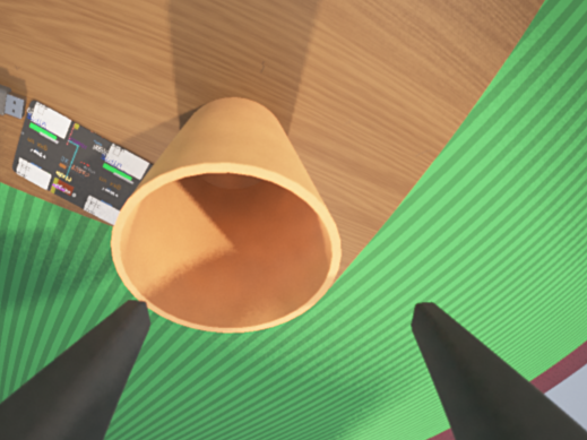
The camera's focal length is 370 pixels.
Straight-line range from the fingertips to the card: 6.3 in.
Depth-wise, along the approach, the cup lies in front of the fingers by 3.4 in.
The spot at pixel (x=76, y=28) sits 6.5 in from the gripper's fingertips.
